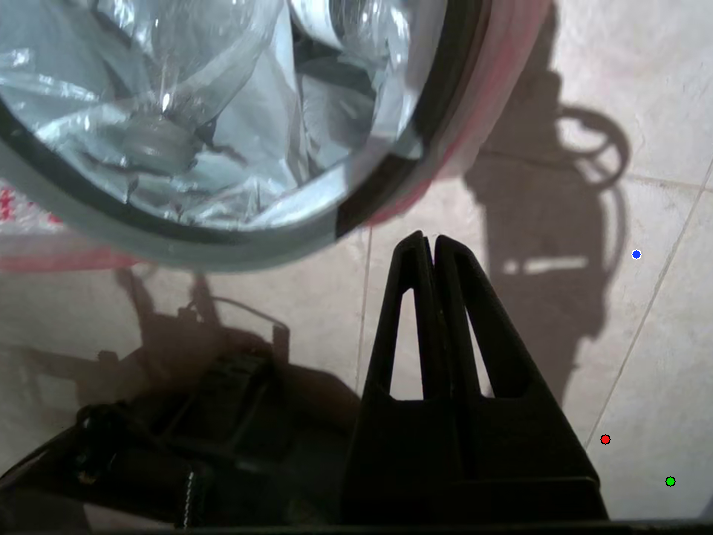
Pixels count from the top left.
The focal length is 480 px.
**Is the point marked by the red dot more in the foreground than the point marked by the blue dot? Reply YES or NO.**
NO.

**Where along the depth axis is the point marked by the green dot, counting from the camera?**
58.4 cm.

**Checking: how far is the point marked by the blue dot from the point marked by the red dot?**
26.3 cm.

